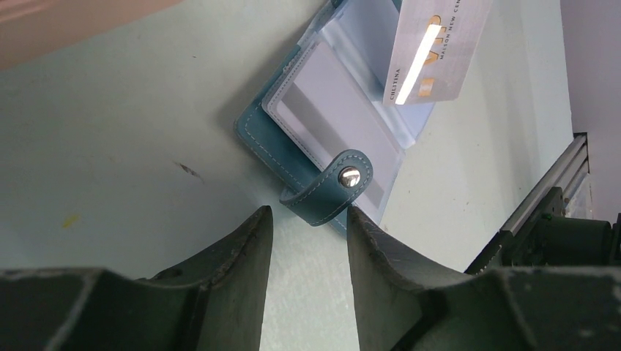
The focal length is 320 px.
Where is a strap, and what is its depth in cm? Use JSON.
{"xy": [318, 204], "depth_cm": 13.8}
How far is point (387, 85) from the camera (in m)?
0.179
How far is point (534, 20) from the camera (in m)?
0.403
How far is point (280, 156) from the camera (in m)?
0.147
